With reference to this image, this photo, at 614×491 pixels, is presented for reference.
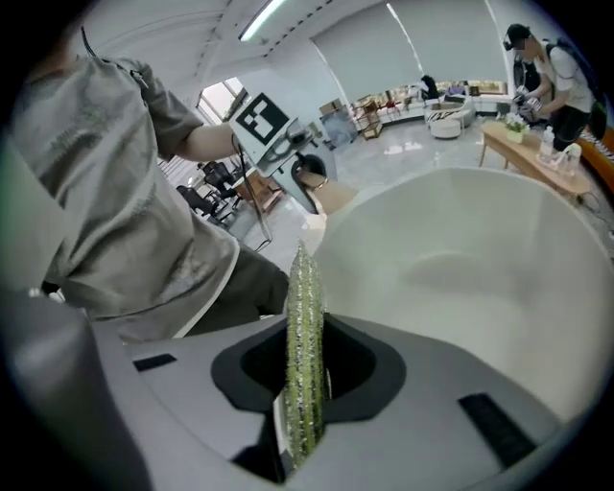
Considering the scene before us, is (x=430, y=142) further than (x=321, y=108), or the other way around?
(x=321, y=108)

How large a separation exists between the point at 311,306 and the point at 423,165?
6.923 ft

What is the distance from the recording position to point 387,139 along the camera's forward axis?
2199 millimetres

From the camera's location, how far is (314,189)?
0.723ft

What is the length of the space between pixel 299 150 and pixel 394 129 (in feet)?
11.521

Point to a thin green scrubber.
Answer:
(305, 364)

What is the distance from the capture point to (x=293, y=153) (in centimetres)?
19.8

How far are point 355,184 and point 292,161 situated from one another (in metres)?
1.907

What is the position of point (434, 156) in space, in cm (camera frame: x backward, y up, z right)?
(-133.8, 110.4, 155.1)

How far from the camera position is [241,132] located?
15.3 centimetres

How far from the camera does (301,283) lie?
8.5 cm

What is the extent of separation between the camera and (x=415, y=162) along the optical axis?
1.465 m

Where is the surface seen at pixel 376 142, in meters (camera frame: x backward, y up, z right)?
(-2.328, 1.964, 1.262)

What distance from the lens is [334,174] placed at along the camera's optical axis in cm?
22.5

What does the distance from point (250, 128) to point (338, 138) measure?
12.286 feet

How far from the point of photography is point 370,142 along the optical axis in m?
2.443
